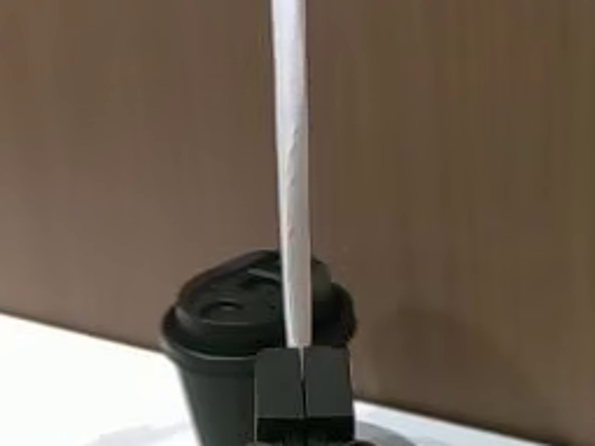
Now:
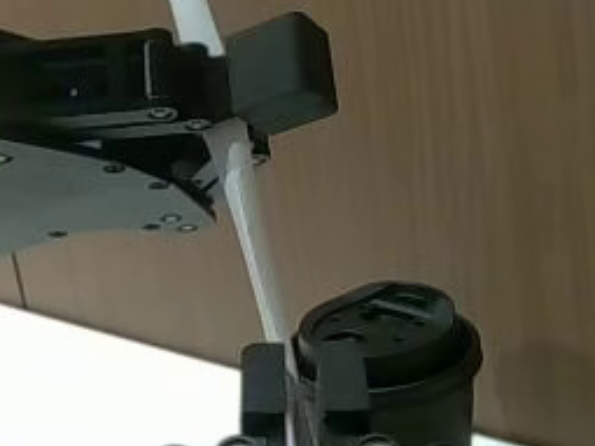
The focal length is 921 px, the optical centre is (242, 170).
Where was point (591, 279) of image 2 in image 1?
[461, 245]
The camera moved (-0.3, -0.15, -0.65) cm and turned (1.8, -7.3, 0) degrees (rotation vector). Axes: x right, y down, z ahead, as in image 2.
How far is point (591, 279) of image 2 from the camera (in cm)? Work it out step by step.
In image 1: (461, 245)
Lens distortion: small
Without the rotation = (461, 245) rotated by (-1.8, 7.3, 0) degrees = (590, 278)
Shift in x = 590 - 591 = -1 px, too small to triangulate
Depth: about 44.0 cm
